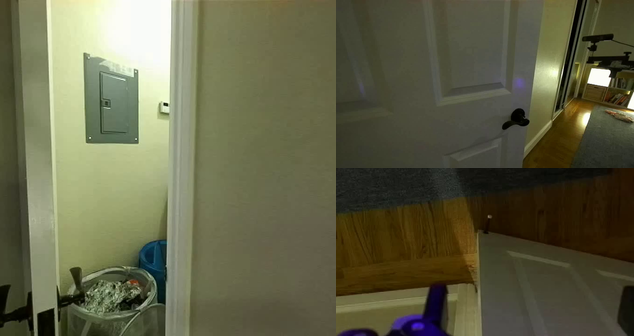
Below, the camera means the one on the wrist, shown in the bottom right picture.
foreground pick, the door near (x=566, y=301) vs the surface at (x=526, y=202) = door near (x=566, y=301)
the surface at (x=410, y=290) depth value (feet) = 5.0
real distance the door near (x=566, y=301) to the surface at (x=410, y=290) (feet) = 2.8
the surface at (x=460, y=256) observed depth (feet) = 4.8
